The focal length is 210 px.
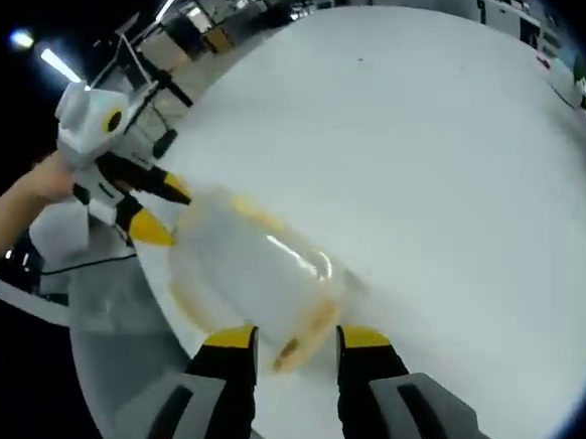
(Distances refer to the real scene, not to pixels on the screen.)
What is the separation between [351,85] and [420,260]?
298 mm

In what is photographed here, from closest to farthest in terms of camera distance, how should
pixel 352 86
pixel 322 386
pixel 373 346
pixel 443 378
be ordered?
pixel 373 346, pixel 443 378, pixel 322 386, pixel 352 86

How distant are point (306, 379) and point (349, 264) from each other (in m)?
0.126

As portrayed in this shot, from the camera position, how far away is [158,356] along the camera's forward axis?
0.748 ft

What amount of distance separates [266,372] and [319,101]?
389 mm

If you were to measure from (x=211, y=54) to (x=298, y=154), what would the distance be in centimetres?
508.3

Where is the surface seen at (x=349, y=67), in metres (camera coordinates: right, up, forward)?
(0.109, 0.294, 0.327)

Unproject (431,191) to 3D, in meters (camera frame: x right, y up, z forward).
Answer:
(0.145, 0.030, 0.189)

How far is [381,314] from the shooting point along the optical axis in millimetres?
168

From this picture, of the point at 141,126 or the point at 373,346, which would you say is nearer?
the point at 373,346

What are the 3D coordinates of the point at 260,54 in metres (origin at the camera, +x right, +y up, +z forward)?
(-0.109, 0.547, 0.547)

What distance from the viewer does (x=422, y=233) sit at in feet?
0.588

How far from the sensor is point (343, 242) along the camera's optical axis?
0.211 m

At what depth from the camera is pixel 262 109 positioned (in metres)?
0.371

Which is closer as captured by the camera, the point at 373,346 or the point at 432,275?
the point at 373,346

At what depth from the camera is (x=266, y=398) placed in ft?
0.567

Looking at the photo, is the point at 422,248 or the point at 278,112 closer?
the point at 422,248

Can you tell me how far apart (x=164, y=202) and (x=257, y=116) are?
0.260 meters

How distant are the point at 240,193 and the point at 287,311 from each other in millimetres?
177

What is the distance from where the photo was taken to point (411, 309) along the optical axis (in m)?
0.158

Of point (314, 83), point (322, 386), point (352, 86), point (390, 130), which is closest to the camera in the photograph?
point (322, 386)

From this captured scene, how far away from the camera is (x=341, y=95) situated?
300mm

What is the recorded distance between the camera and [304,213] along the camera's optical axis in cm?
24.2
